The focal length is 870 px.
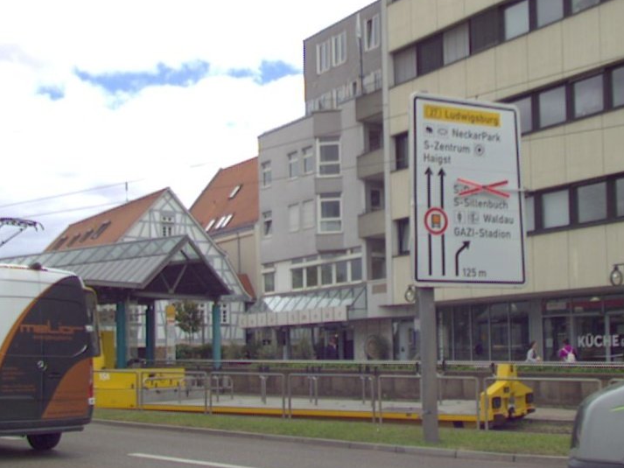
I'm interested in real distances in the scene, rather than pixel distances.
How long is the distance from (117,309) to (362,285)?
3211cm

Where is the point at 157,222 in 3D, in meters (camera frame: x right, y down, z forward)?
(-10.04, -0.68, 57.00)

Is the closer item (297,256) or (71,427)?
(71,427)

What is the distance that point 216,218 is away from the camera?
71606 mm

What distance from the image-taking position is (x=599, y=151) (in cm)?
3137

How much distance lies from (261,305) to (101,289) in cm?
3928

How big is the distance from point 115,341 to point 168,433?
5304 mm

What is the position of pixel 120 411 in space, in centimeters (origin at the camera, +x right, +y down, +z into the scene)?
(-257, 231, 1152)

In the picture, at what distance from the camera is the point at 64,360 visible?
35.8 ft

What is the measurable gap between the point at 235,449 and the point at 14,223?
1401cm

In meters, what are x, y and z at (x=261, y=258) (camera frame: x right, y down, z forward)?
(-3.61, 1.70, 62.25)

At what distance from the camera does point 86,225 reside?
69.0m

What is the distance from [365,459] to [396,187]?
27.8 meters

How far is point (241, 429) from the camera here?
52.5 feet

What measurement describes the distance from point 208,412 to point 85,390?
26.8 feet

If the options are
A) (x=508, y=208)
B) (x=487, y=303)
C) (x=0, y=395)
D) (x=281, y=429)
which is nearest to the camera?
(x=0, y=395)

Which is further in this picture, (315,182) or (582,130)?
(315,182)

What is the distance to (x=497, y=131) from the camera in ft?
48.0

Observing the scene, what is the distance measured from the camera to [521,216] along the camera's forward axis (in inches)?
570

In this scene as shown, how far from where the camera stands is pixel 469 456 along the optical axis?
493 inches

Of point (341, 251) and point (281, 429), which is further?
point (341, 251)

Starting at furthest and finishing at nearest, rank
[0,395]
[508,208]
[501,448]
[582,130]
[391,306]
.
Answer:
[391,306] > [582,130] > [508,208] > [501,448] > [0,395]

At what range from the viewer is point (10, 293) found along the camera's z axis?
1071 centimetres
